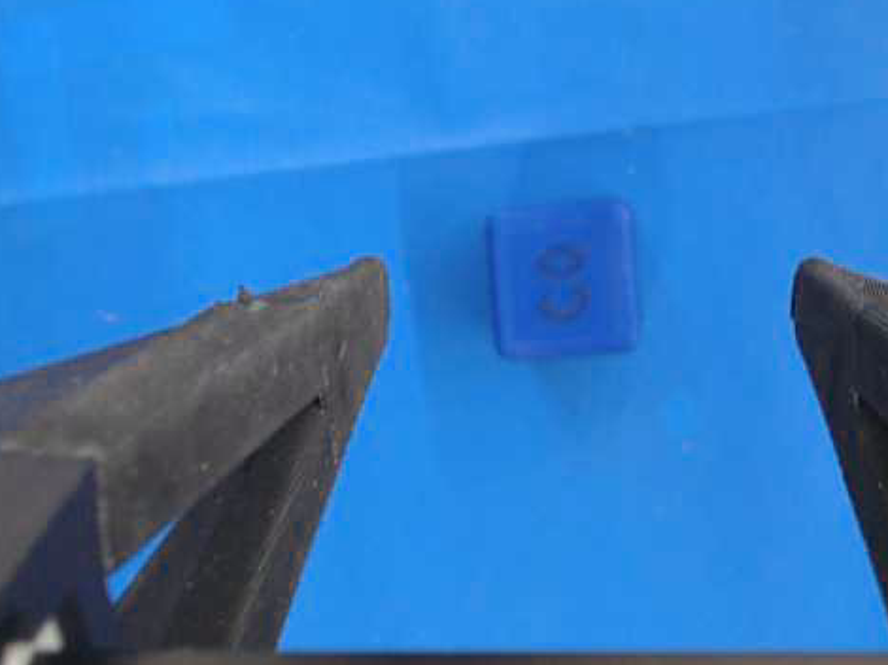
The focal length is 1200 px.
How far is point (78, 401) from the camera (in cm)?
10.4
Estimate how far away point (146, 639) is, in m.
0.097
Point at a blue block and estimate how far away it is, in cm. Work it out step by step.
Position in the image: (563, 280)
Edge pixels: (558, 202), (568, 356)
Size in the image = sqrt((568 - 558)**2 + (356 - 202)**2) = 154 px
True size ~ 4.2 cm
Depth = focal length * true size / size in the image = 1200 * 4.2 / 154 = 32.7 cm
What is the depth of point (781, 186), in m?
0.364
